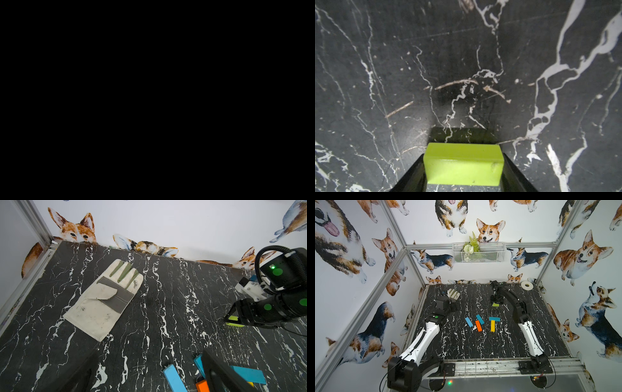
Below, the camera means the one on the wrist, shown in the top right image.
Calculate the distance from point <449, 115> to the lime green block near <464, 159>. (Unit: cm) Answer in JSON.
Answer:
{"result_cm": 3.2}
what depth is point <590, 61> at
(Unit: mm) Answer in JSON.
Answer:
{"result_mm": 69}
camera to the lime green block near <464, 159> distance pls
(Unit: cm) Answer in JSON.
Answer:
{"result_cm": 8.0}
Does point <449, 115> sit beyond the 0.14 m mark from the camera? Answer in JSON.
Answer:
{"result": false}
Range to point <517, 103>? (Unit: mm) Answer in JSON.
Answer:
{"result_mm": 80}
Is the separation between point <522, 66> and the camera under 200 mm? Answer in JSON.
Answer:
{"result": true}
